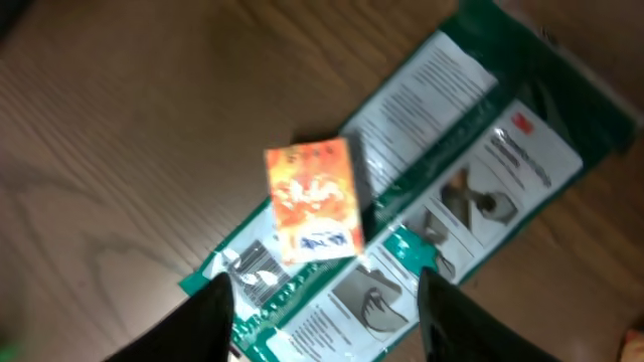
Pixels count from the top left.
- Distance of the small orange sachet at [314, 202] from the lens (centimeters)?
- 20.8 centimeters
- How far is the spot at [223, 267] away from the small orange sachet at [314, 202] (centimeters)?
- 8.5 centimeters
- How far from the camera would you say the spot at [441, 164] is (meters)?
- 0.220 meters
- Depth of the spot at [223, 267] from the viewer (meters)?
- 0.233 meters
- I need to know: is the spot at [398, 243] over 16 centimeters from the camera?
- yes
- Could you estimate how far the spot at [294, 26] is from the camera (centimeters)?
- 24.3 centimeters
